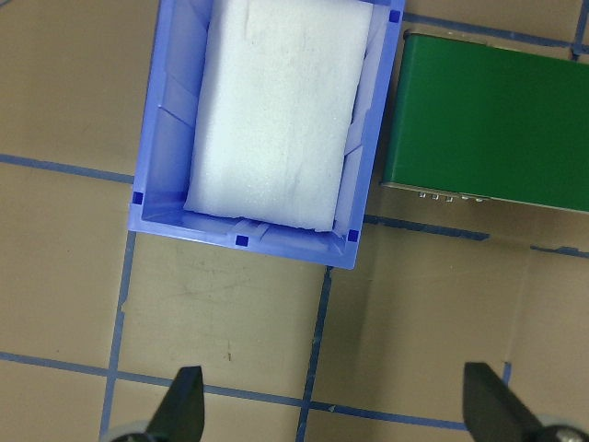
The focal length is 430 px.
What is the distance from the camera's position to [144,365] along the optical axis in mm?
521

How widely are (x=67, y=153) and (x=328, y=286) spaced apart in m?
0.346

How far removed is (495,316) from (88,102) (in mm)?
550

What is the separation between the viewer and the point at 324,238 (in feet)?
1.490

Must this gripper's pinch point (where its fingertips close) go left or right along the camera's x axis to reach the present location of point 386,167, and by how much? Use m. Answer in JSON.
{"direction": "right", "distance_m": 0.080}

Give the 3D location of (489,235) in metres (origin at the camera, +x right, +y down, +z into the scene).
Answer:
(0.232, 0.015, 0.515)

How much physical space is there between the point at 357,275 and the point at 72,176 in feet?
1.177

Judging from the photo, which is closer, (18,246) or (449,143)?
(449,143)

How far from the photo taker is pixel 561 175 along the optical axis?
438 mm

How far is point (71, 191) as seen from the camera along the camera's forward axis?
505 millimetres

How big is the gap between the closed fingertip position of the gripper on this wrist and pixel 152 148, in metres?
0.276

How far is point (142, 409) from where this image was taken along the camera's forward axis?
1.722 feet

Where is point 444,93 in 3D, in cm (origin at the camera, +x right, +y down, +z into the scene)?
(15.0, -13.1, 43.2)

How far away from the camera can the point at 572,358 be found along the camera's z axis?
1.736 feet

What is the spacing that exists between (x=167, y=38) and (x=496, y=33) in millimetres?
375

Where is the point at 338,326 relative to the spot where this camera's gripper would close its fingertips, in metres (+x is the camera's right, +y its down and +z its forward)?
(0.038, 0.069, 0.360)

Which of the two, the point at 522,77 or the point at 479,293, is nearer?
the point at 522,77

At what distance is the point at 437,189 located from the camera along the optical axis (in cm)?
43.7

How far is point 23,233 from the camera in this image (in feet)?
1.664

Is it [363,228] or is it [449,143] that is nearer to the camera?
[449,143]

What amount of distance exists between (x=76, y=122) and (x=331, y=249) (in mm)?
338

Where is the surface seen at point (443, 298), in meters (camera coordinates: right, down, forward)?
(0.178, 0.093, 0.520)

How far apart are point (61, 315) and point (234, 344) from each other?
0.212m

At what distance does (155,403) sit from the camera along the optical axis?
1.722ft

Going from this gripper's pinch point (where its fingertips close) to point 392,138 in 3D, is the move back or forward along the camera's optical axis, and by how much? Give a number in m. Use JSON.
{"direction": "forward", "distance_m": 0.279}
